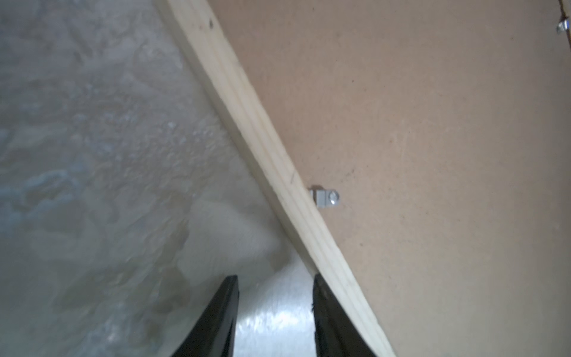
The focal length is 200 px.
Q: What's the length of the vector from the surface at (188, 79) to the surface at (474, 145), in centimeters? Digits only.
A: 19.3
Q: What's the length of the vector from the surface at (335, 140) to the surface at (169, 327), in centimeters? Digits only.
A: 11.6
Q: What's the length of the vector from the surface at (138, 203) to the surface at (490, 242), in centimeters? Digits only.
A: 23.5
